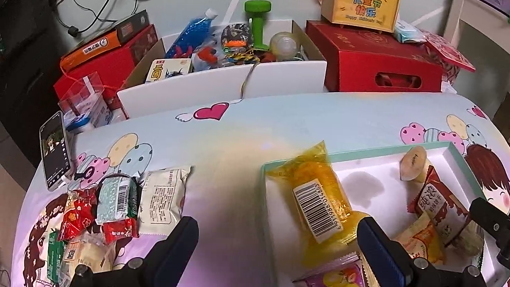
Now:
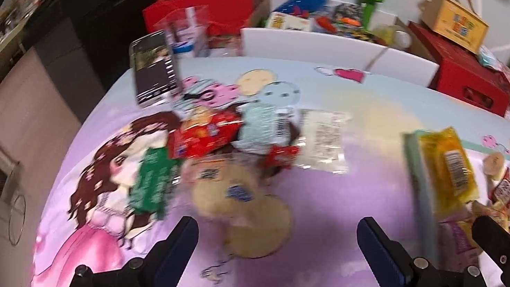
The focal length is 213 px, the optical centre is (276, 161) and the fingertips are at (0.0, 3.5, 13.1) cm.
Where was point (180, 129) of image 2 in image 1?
[64, 213]
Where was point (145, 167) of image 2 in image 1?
[50, 248]
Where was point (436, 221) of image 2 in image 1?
[287, 282]
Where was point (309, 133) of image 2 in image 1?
[145, 201]
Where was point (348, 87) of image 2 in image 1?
[203, 129]
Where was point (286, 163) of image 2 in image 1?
[126, 235]
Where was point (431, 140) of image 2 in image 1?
[284, 174]
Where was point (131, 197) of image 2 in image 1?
[47, 271]
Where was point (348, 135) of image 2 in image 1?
[192, 190]
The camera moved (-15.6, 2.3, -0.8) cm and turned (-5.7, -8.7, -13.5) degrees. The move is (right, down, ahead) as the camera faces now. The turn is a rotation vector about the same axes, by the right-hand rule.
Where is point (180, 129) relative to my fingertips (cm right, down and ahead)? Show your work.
Match in image 1: (64, 213)
Lens distortion: too large to triangulate
Estimated depth: about 22.4 cm
Right of the camera: about -10.9 cm
Down from the camera: about -3.6 cm
Offset = (right, down, depth) - fingertips = (-10.9, -3.6, 22.4) - (0.0, 3.5, 13.1) = (-10.9, -7.1, 9.3) cm
Between the fingers? no
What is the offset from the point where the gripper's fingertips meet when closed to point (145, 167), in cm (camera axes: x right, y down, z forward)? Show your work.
Match in image 1: (50, 248)
Lens distortion: too large to triangulate
Estimated depth: about 20.1 cm
Right of the camera: about -14.3 cm
Down from the camera: about 0.7 cm
Offset = (right, down, depth) - fingertips = (-14.3, 0.7, 20.1) - (0.0, 3.5, 13.1) = (-14.3, -2.8, 7.0) cm
Between the fingers? no
